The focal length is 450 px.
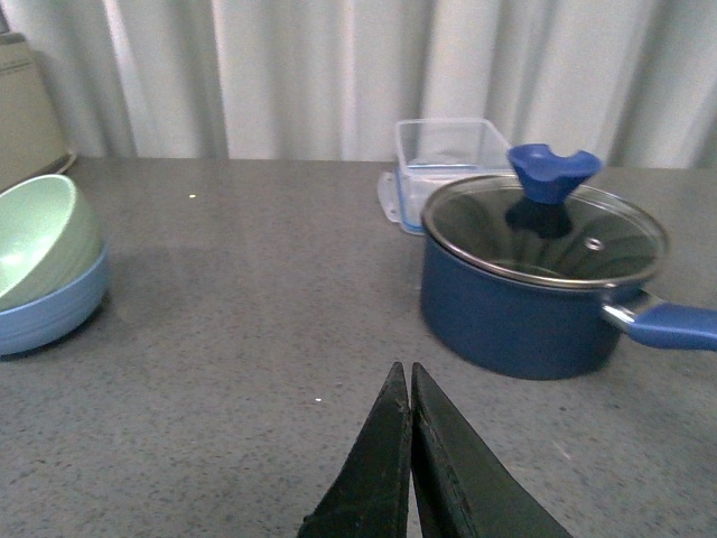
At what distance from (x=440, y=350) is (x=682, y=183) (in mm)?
535

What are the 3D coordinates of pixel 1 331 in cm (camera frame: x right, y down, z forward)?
(-23.7, 3.8, 29.3)

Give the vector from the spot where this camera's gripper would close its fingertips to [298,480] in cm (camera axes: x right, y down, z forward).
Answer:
(-4.2, 9.3, 14.9)

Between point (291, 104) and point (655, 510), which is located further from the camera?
point (291, 104)

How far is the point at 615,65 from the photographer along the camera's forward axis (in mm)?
599

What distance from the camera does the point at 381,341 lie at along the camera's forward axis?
1.144 ft

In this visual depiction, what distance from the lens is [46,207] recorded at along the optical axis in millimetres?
365

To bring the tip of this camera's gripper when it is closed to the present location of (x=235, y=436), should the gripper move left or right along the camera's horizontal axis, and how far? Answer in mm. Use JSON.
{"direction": "left", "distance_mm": 84}

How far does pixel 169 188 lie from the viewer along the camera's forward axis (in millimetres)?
608

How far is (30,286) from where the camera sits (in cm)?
28.9

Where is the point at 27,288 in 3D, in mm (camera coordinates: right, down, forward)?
(-216, 9, 288)

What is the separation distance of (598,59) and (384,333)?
51.5 cm

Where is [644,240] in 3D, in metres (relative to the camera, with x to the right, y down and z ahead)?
(0.192, -0.023, 0.297)

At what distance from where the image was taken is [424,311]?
36.3cm

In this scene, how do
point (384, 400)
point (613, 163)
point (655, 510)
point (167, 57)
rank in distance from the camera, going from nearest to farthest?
point (384, 400) → point (655, 510) → point (167, 57) → point (613, 163)

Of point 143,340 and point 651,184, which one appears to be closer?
point 143,340

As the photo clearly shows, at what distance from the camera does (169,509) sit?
0.775ft

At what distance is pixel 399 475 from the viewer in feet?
0.22

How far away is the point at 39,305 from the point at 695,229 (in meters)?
0.66

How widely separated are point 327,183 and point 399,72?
0.610 feet

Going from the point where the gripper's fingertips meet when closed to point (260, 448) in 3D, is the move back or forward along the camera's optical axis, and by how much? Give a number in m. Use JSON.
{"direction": "forward", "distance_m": 0.166}

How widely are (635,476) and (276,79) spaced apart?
0.63 metres

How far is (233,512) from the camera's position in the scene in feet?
0.77

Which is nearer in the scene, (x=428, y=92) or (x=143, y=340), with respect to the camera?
(x=143, y=340)

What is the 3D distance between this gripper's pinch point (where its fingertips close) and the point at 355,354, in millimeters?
238

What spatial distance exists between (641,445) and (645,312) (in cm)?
8.4

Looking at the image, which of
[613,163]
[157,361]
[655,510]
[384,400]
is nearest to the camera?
[384,400]
